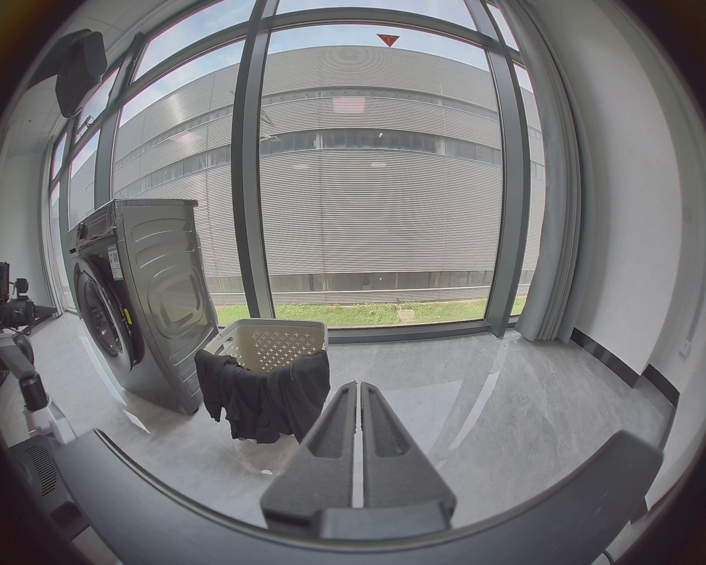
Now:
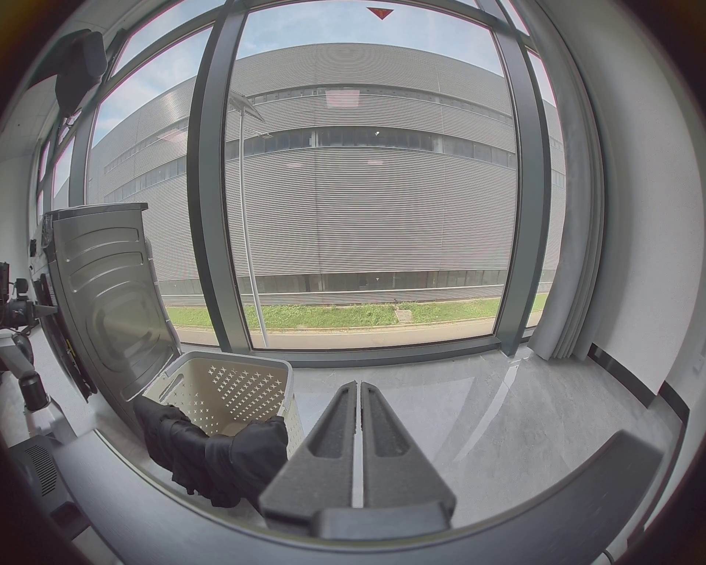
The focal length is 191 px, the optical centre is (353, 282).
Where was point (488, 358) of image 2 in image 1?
[479, 338]
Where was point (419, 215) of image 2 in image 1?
[418, 217]
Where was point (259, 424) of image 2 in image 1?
[309, 355]
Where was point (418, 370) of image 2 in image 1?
[418, 346]
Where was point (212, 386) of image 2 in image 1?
[254, 350]
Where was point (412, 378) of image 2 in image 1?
[413, 351]
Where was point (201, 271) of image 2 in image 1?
[242, 259]
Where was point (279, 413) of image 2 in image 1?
[322, 349]
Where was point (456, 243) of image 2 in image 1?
[449, 240]
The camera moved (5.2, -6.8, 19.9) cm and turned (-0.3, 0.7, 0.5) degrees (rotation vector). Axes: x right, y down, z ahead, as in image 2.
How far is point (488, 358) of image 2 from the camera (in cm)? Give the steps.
In image 1: (479, 338)
Lens distortion: too large to triangulate
Estimated depth: about 87.4 cm
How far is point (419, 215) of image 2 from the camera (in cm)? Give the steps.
In image 1: (418, 217)
Lens distortion: small
Without the rotation = (418, 217) rotated by (0.3, -0.7, -0.5) degrees = (415, 216)
Parallax in x = 415 - 419 = -4 px, too small to triangulate
Estimated depth: about 76.6 cm
